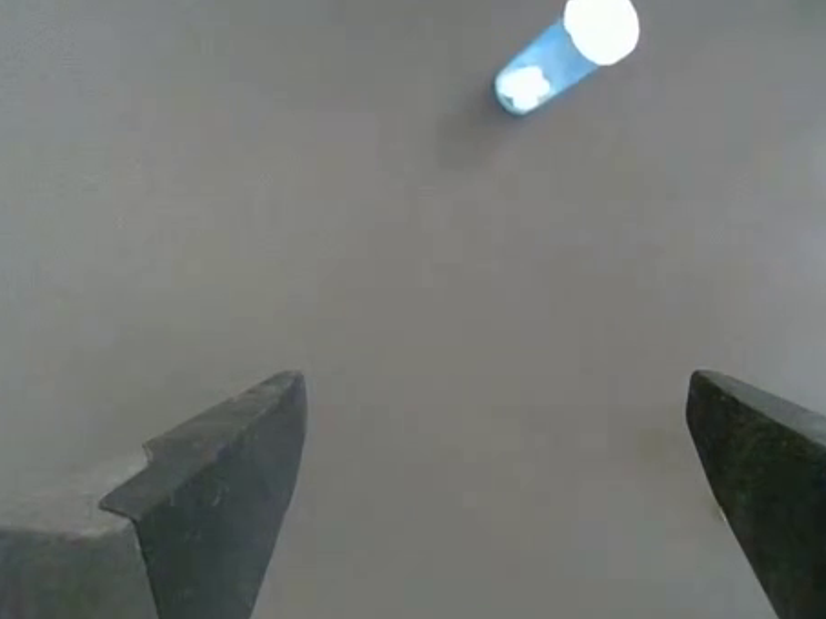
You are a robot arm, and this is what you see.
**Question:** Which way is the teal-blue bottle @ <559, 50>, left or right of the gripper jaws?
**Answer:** Right

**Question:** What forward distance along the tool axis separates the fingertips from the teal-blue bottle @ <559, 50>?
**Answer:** 136 millimetres

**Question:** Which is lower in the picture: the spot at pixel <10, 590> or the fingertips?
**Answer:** The spot at pixel <10, 590>

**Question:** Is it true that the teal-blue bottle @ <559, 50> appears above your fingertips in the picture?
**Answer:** Yes

